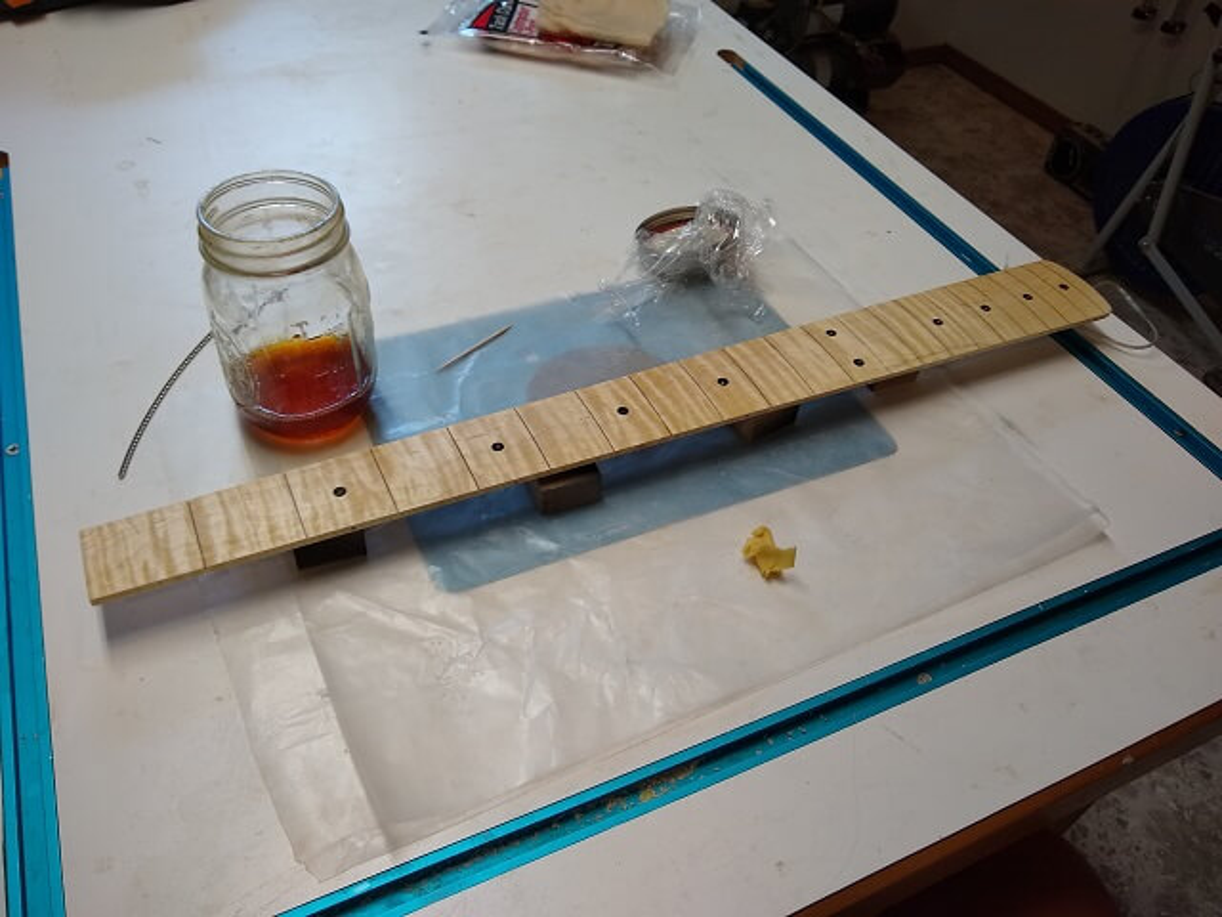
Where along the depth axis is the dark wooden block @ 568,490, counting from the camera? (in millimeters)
The camera is 513 millimeters from the dark wooden block @ 568,490.
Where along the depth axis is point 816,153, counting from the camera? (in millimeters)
The camera is 724 millimeters from point 816,153.
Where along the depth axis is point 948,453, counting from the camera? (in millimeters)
The camera is 549 millimeters from point 948,453.
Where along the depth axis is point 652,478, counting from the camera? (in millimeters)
The camera is 535 millimeters from point 652,478.
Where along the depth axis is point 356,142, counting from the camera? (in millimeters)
The camera is 707 millimeters from point 356,142.
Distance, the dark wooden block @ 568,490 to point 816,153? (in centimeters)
Straight line: 30.6 centimeters.
